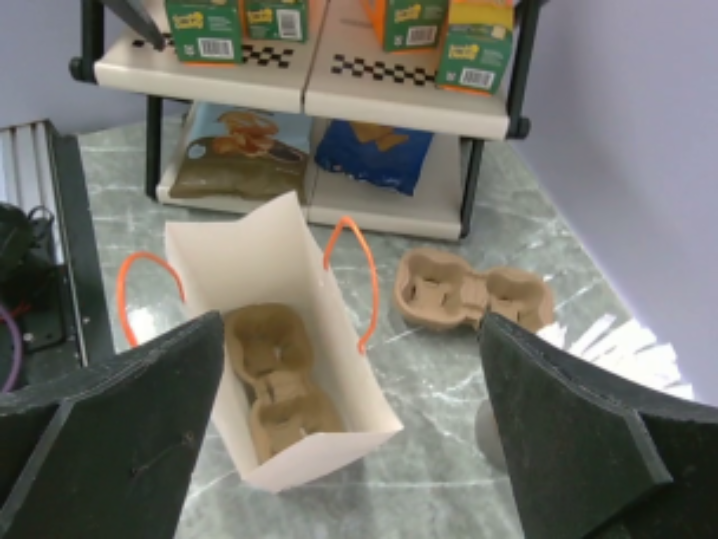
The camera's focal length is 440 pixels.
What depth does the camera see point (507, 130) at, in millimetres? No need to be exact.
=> 496
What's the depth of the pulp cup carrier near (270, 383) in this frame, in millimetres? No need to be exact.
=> 526
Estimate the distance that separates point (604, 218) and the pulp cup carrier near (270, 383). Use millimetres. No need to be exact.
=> 545
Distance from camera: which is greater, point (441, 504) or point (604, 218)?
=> point (604, 218)
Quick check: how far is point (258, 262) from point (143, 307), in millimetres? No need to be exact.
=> 259
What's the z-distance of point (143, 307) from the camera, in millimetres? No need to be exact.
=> 595
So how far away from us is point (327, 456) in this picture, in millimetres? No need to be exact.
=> 345
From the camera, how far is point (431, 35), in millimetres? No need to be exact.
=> 534
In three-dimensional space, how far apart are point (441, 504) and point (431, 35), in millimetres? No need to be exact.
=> 564
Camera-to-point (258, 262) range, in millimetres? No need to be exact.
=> 437
